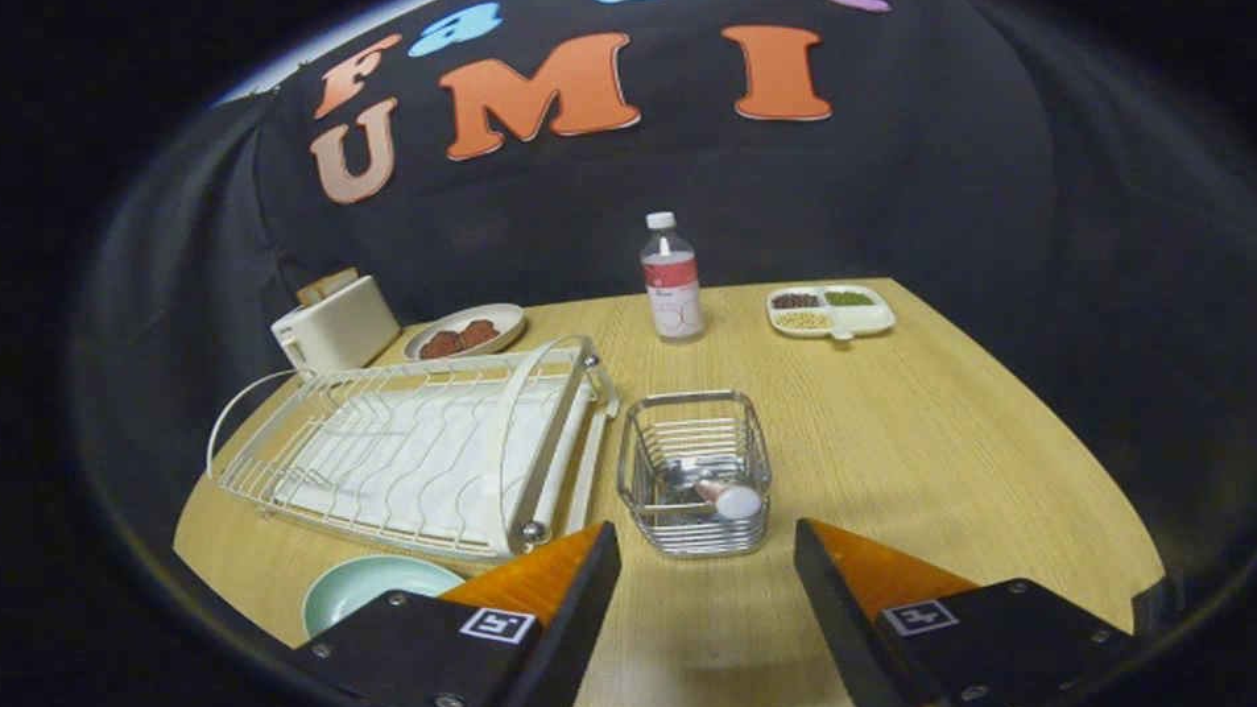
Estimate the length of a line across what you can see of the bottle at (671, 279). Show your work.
Actual span ≈ 16.4 cm
Endpoints: (660, 213), (682, 340)
Span in the image = √((682 − 660)² + (340 − 213)²) = 129 px
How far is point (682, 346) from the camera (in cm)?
47.0
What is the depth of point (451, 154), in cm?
52.7
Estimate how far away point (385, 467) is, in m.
0.331
